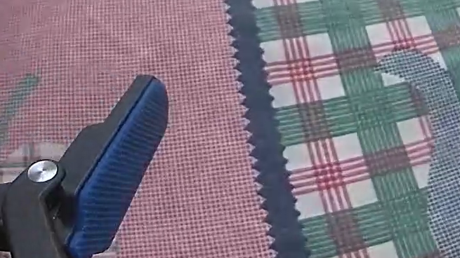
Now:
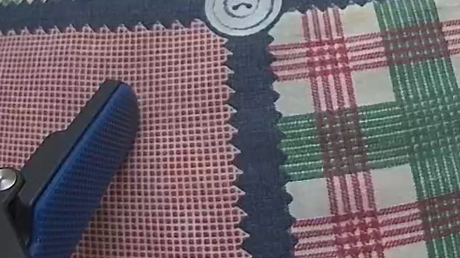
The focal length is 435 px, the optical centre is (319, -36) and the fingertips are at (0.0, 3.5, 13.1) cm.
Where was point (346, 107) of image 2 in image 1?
[291, 3]
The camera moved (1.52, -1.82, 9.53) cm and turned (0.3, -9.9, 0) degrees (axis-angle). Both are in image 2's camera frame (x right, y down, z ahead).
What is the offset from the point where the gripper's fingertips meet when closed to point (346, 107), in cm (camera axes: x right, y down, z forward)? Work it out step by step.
Same point in image 1: (291, 3)
Lens distortion: small
Without the rotation = (291, 3) rotated by (-0.3, 9.9, 0) degrees = (366, 5)
Parallax in y = 5 - 107 = -102 px
Pixels from centre = 5 - (-36) = 41 px
Depth = (focal length * move down - pixels from centre * move ahead) / parallax = (435 * (-1.82) - 41 * 9.53) / (-102) = (-791.7 - 390.73) / (-102) = -1182.43 / (-102) = 11.6 cm
Right of the camera ≈ 0.8 cm
Down from the camera ≈ 4.0 cm
From the fingertips = (right, down, depth) - fingertips = (0.8, 4.0, 11.6) - (0.0, 3.5, 13.1) = (0.8, 0.5, -1.5) cm
Between the fingers? yes
